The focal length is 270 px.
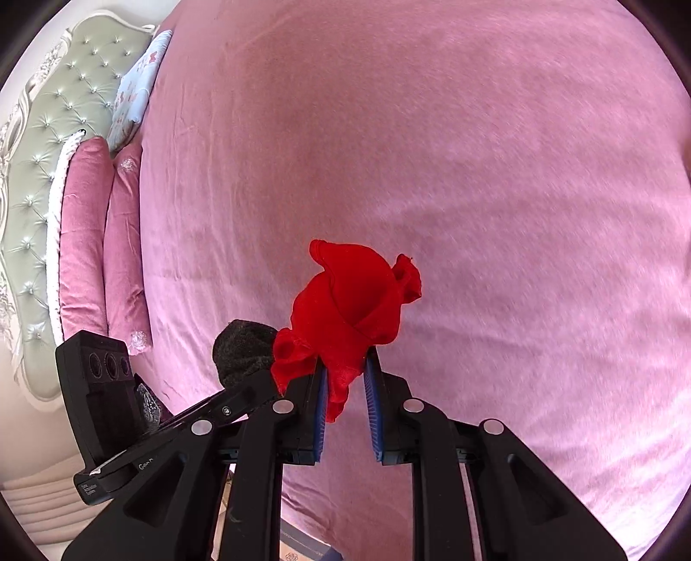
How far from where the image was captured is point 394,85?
144mm

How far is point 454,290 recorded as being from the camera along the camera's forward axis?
0.149 meters

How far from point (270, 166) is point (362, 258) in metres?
0.183

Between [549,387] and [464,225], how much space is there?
11.4 cm

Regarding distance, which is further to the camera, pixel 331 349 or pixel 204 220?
pixel 204 220

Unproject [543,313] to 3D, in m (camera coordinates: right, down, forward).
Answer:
(0.112, 0.014, 0.118)

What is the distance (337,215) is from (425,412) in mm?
155

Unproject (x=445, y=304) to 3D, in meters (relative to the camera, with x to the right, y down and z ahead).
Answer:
(0.062, 0.009, 0.154)

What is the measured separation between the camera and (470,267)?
0.464ft

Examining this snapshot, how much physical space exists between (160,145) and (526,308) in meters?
0.709

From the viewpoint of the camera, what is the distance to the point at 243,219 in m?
0.265

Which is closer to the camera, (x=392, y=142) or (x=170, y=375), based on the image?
(x=392, y=142)

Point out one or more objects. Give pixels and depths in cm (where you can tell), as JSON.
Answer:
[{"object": "crumpled red cloth", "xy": [354, 298], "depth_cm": 9.9}, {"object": "green tufted headboard", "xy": [56, 130]}, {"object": "floral pillow", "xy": [138, 86]}]

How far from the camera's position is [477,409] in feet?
0.484

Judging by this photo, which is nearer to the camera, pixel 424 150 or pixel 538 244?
pixel 538 244

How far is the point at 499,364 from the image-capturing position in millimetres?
137

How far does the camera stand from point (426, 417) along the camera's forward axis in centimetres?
6.9

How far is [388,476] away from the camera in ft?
0.649
